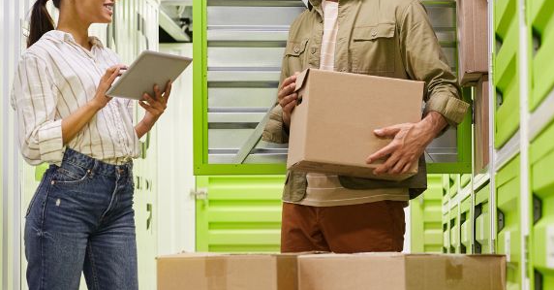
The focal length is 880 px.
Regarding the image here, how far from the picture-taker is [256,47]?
3.37m

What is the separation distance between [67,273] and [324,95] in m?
0.95

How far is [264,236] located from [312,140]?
3.29 metres

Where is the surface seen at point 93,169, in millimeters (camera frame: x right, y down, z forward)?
(-549, 76, 2767)

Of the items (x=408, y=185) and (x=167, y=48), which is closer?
(x=408, y=185)

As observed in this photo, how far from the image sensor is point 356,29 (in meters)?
3.02

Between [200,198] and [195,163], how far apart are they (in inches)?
99.6

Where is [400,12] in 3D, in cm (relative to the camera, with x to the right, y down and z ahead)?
(42, -45, 301)

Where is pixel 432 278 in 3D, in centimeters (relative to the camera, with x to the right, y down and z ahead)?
(38, 33, 213)

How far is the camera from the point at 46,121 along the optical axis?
2758 millimetres

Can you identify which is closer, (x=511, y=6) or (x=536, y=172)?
(x=536, y=172)

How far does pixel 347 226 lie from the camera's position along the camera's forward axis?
292 centimetres

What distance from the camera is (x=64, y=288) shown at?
2.72 metres

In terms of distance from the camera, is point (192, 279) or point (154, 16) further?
point (154, 16)

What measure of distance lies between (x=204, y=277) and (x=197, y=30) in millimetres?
1285

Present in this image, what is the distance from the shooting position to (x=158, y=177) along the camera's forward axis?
652cm

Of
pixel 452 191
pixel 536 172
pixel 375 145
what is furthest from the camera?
pixel 452 191

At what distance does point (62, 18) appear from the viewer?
3.02 m

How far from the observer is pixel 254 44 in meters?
3.36

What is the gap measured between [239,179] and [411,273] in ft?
12.6

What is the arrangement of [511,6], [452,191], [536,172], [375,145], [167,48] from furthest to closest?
[167,48] > [452,191] > [375,145] > [511,6] > [536,172]

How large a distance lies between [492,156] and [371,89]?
40 cm

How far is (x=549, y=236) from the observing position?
1.49m
